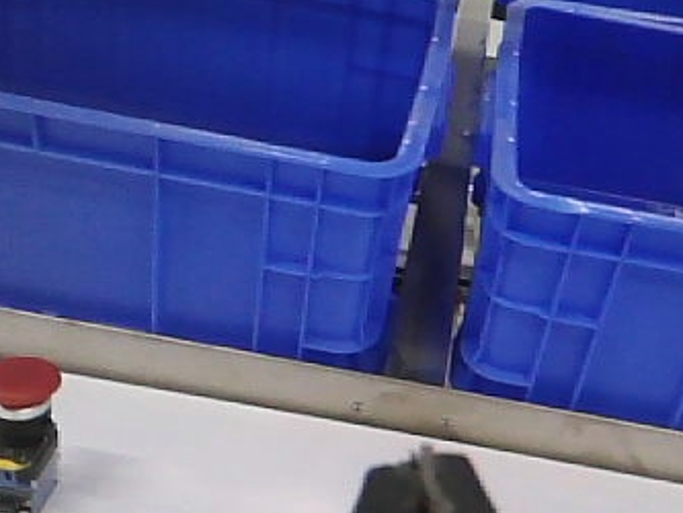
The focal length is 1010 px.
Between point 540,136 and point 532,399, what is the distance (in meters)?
0.299

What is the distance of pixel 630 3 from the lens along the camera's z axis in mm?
1061

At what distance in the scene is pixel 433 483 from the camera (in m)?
0.105

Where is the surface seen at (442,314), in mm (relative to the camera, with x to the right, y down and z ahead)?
(68, 39, 677)

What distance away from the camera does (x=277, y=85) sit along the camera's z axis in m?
0.857

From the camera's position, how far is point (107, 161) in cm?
57.5

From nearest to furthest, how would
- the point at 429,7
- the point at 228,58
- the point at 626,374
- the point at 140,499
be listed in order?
the point at 140,499 < the point at 626,374 < the point at 429,7 < the point at 228,58

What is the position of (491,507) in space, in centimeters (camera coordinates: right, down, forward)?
(1.4, 2.4, 9.7)

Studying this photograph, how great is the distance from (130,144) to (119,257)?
0.081 m

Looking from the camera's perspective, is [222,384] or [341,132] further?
[341,132]

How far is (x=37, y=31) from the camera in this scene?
86.9 cm

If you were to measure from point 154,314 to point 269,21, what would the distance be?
0.306 metres

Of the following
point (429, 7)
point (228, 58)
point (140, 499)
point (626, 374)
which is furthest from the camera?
point (228, 58)

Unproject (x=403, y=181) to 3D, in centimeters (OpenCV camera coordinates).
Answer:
(3.4, -4.1, 55.7)

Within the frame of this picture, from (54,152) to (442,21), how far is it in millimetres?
304

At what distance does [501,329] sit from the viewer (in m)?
0.596

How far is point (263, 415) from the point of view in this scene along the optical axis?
24.75 inches

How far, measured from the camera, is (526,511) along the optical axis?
576 millimetres

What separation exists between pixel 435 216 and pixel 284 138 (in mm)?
177

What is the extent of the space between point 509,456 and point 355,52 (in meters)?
0.369

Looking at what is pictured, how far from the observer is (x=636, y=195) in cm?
85.2

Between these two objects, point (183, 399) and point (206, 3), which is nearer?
point (183, 399)

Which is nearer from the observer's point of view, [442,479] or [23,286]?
[442,479]
